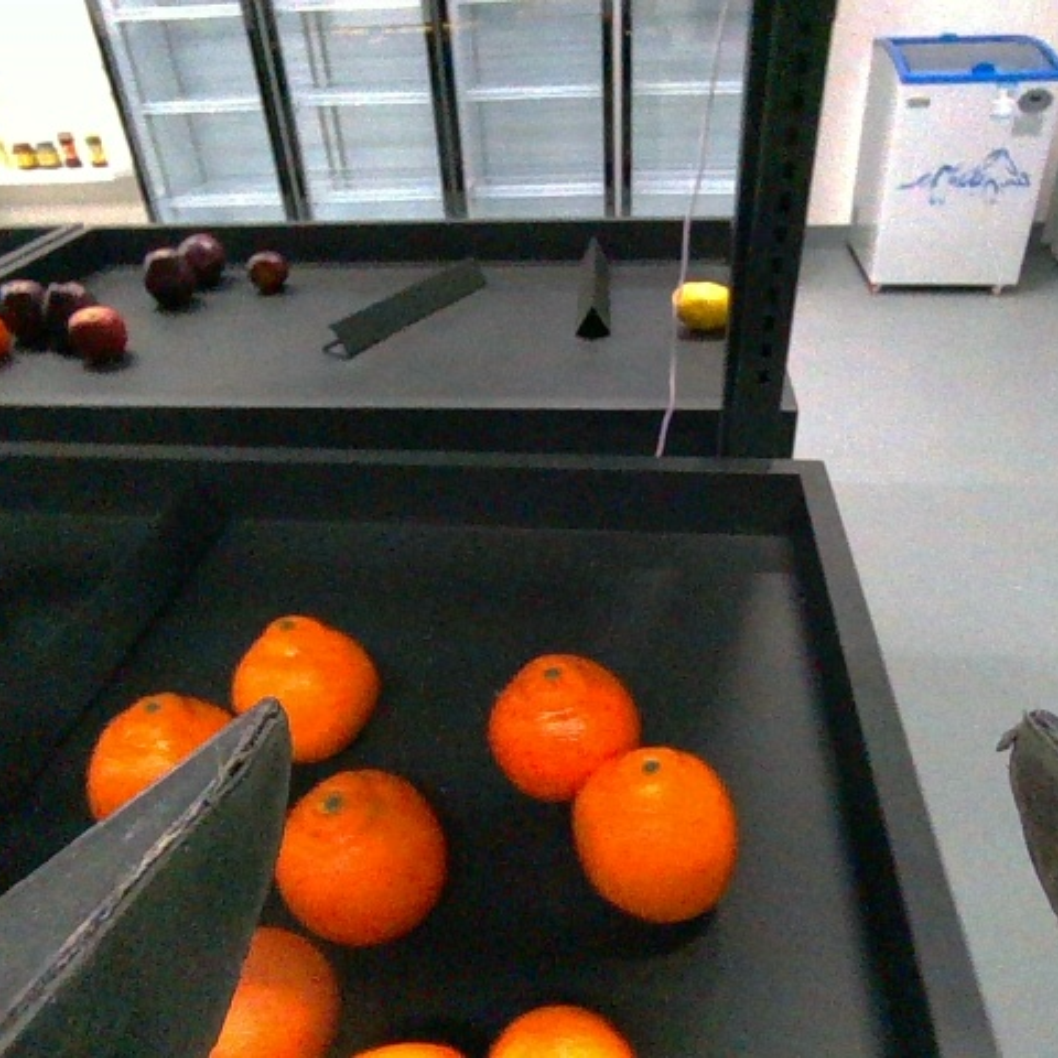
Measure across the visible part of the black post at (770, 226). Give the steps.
Actual size ~ 5.7 cm
Opposite edges: (734, 223), (804, 230)
Size in pixels = sqrt((804 - 734)**2 + (230 - 223)**2) = 70 px
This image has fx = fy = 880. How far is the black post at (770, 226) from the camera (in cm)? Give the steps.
Distance from the camera = focal length * actual size / size in pixels = 880 * 5.7 / 70 = 71.7 cm
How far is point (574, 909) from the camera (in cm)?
52.1
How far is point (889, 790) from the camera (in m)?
0.533
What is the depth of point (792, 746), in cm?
63.0
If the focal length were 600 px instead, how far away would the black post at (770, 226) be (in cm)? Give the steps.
Distance from the camera = focal length * actual size / size in pixels = 600 * 5.7 / 70 = 48.9 cm
